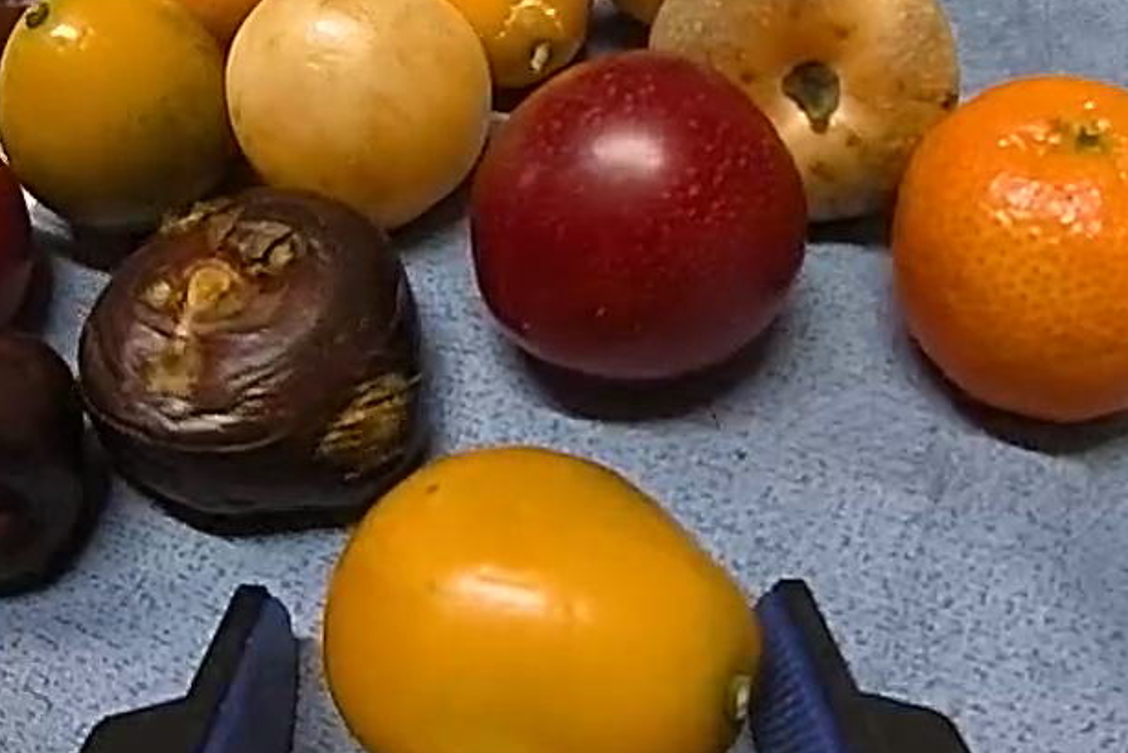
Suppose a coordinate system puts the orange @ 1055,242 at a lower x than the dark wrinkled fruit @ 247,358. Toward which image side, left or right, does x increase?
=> left
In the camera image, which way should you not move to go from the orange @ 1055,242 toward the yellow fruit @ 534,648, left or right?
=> right
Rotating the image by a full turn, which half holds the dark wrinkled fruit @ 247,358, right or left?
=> left
